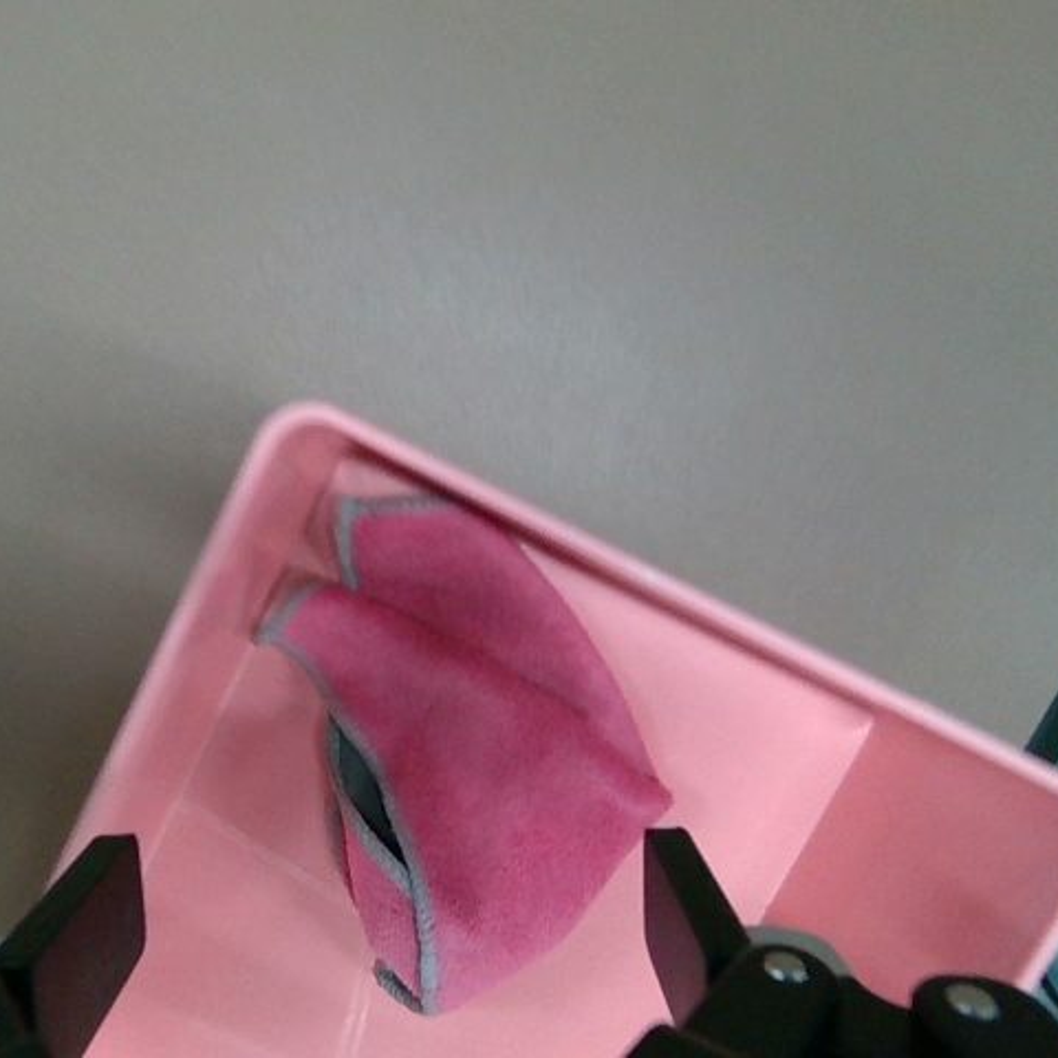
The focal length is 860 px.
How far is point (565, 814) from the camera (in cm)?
28.6
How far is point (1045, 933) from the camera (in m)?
0.23
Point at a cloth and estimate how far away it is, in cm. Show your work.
Location: (481, 730)
Opposite edges: (383, 493), (547, 952)
Apparent size = √((547 - 383)² + (952 - 493)²) = 487 px
Actual size ≈ 16.8 cm
Distance from the camera = focal length × actual size / apparent size = 860 × 16.8 / 487 = 29.7 cm
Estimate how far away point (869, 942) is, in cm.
28.4
